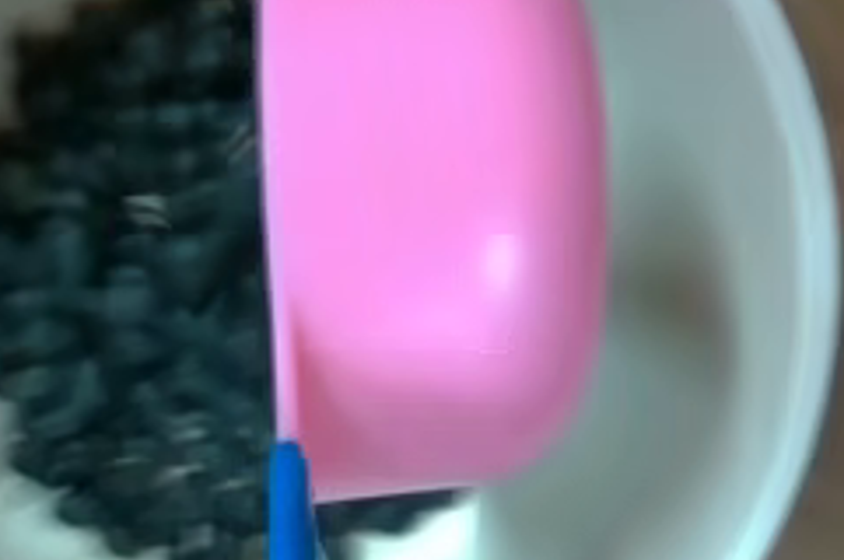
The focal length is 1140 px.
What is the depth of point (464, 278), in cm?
12.9
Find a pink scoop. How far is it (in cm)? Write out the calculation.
Location: (422, 36)
Edges: (264, 187), (604, 187)
Span in pixels = 604 - 264 = 340 px
Real span: about 4.0 cm
Depth = focal length * real span / span in pixels = 1140 * 4.0 / 340 = 13.4 cm
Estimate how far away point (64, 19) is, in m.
0.210
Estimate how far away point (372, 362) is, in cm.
13.1
